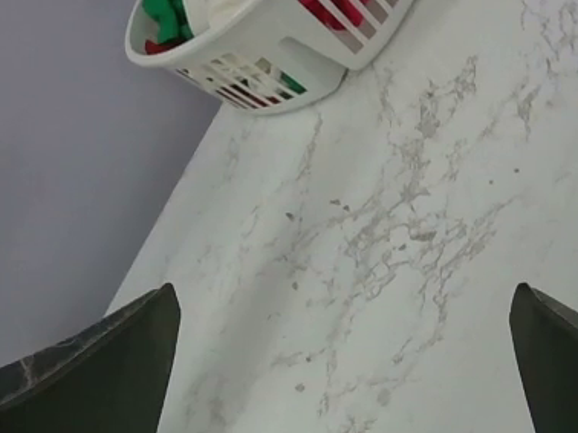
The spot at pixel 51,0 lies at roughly 79.7 centimetres from the camera.
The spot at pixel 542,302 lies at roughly 12.4 centimetres from the camera.
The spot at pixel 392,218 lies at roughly 53.0 centimetres from the camera.
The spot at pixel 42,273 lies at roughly 85.6 centimetres from the camera.
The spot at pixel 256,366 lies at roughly 57.3 centimetres from the camera.
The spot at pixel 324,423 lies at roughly 48.1 centimetres from the camera.
